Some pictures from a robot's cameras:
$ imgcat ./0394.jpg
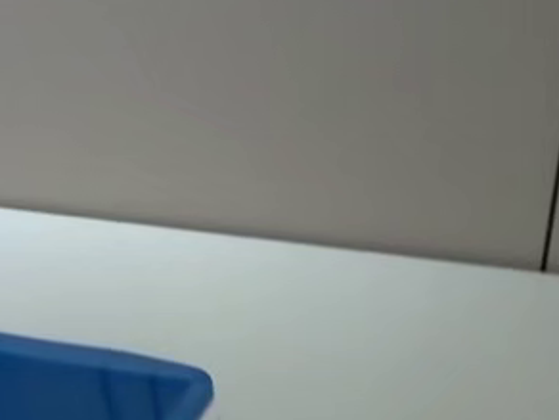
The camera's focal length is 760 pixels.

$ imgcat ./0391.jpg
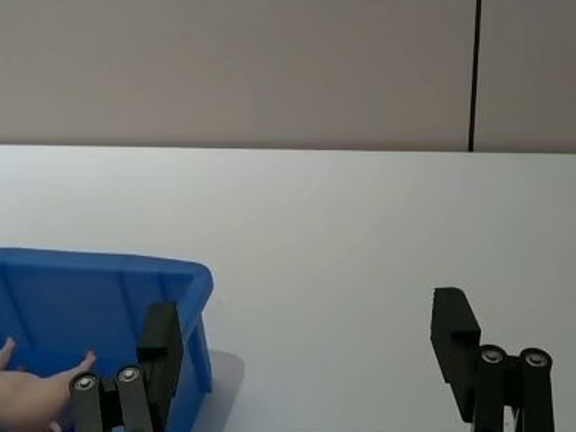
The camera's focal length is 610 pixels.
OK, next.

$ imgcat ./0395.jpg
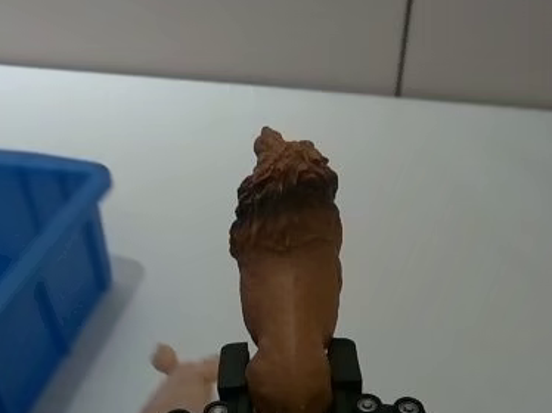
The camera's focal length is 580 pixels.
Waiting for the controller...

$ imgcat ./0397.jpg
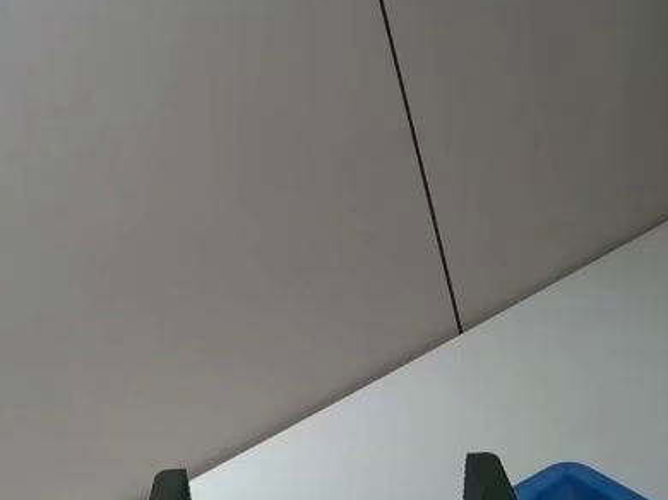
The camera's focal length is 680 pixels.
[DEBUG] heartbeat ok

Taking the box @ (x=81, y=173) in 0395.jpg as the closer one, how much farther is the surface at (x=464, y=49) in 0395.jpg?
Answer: ~0.21m
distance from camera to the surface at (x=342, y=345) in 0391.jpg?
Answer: ~0.37m
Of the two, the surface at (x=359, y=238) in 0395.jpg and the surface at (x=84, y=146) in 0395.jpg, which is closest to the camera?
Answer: the surface at (x=359, y=238) in 0395.jpg
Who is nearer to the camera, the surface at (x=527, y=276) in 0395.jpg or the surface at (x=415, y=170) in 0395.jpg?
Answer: the surface at (x=527, y=276) in 0395.jpg
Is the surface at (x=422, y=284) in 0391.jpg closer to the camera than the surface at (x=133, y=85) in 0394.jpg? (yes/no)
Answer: yes
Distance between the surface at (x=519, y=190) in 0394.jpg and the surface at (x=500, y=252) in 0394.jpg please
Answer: ~0.05m
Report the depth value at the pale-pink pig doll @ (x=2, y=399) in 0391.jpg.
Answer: ~0.31m
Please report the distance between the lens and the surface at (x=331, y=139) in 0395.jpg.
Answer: ~0.47m
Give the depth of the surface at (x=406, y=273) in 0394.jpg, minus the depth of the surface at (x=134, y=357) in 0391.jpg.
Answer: 0.20m
